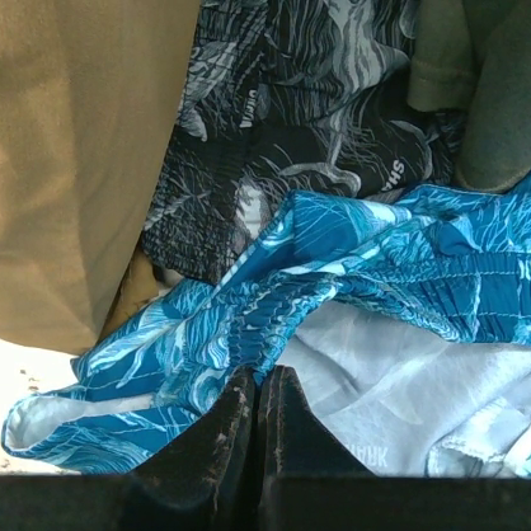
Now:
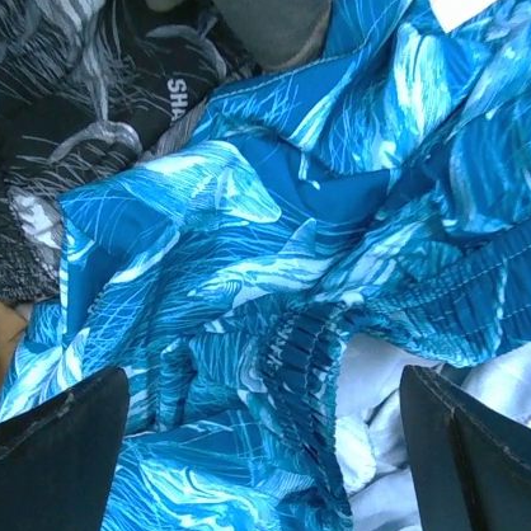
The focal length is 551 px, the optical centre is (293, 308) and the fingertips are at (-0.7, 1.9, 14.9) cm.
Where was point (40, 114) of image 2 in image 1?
[291, 135]
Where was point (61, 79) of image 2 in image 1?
[314, 119]
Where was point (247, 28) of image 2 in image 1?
[489, 150]
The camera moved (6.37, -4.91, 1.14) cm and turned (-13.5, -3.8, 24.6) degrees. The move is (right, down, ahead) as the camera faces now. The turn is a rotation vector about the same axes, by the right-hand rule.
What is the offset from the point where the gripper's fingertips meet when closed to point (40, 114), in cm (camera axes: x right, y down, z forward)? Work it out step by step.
In image 1: (291, 135)
Lens distortion: small
Corrected for the turn = (291, 135) rotated by (13.5, 3.8, -24.6) degrees = (219, -6)
Parallax in x = 219 - 40 = 179 px
Pixels from centre = 219 - 293 = -74 px
Depth = (focal length · move right - pixels from centre · move ahead) / parallax = (551 · 6.37 - (-74) · 1.14) / 179 = (3509.87 - (-84.36)) / 179 = 3594.23 / 179 = 20.1 cm
Right of the camera = (x - centre x) · depth / focal length = (40 - 293) · 20.1 / 551 = -9.2 cm
Down from the camera = (y - centre y) · depth / focal length = (114 - 308) · 20.1 / 551 = -7.1 cm
From the fingertips = (right, down, depth) - fingertips = (-9.2, -7.1, 20.1) - (-0.7, 1.9, 14.9) = (-8.5, -9.0, 5.2) cm
Is that point where the fingertips would close? no
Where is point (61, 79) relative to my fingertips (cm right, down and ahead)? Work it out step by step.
In image 1: (314, 119)
Lens distortion: small
Corrected for the turn = (314, 119) rotated by (13.5, 3.8, -24.6) degrees = (234, -36)
Parallax in x = 234 - 61 = 173 px
Pixels from centre = 234 - 293 = -59 px
Depth = (focal length · move right - pixels from centre · move ahead) / parallax = (551 · 6.37 - (-59) · 1.14) / 173 = (3509.87 - (-67.26)) / 173 = 3577.13 / 173 = 20.7 cm
Right of the camera = (x - centre x) · depth / focal length = (61 - 293) · 20.7 / 551 = -8.7 cm
Down from the camera = (y - centre y) · depth / focal length = (79 - 308) · 20.7 / 551 = -8.6 cm
From the fingertips = (right, down, depth) - fingertips = (-8.7, -8.6, 20.7) - (-0.7, 1.9, 14.9) = (-8.0, -10.5, 5.8) cm
Is that point where the fingertips would close? no
